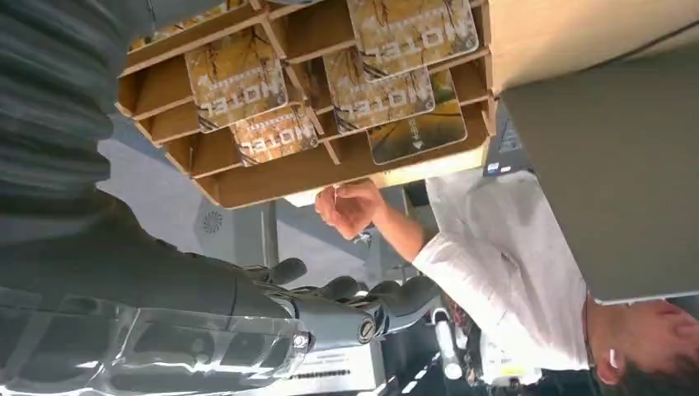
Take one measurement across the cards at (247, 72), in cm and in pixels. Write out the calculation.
Physical span ≈ 5.4 cm
Opposite edges: (192, 93), (281, 60)
Span in the image = √((281 − 192)² + (93 − 60)²) = 95 px
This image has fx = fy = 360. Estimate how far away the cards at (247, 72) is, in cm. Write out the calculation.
Distance from the camera = focal length × physical span ÷ span in the image = 360 × 5.4 ÷ 95 = 20.5 cm
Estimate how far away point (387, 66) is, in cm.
17.8
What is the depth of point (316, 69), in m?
0.214
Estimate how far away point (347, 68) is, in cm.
20.4
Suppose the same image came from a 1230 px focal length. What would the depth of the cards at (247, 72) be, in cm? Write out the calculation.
Distance from the camera = focal length × physical span ÷ span in the image = 1230 × 5.4 ÷ 95 = 69.9 cm
